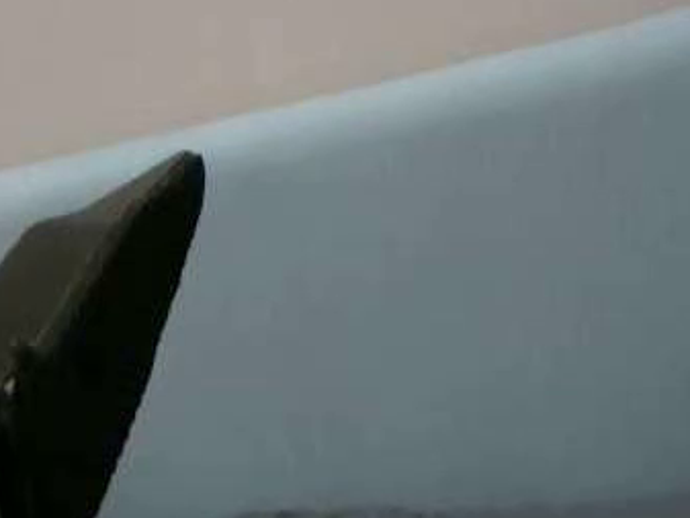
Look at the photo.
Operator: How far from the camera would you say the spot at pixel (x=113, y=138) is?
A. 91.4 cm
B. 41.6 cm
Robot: A.
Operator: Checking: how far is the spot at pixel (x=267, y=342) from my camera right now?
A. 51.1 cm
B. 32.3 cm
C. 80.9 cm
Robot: C.
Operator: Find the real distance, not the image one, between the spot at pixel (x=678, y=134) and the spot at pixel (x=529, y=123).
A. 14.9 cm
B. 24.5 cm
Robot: A.
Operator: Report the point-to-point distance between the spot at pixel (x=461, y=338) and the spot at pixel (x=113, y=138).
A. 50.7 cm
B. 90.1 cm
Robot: A.
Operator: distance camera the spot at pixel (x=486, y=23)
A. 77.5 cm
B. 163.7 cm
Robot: A.
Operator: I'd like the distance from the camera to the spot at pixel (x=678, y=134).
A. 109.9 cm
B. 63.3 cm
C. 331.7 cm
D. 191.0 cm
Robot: B.
